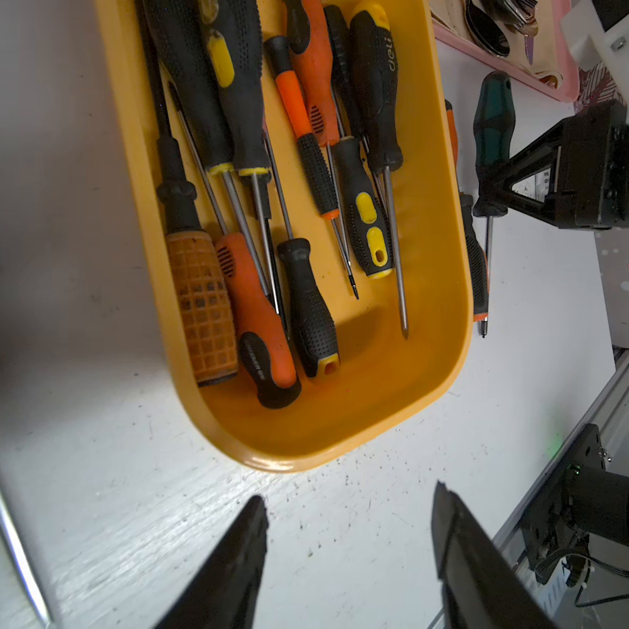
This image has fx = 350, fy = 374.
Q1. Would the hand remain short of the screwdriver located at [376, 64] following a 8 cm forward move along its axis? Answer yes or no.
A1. yes

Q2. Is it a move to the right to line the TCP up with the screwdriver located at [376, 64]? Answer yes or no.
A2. yes

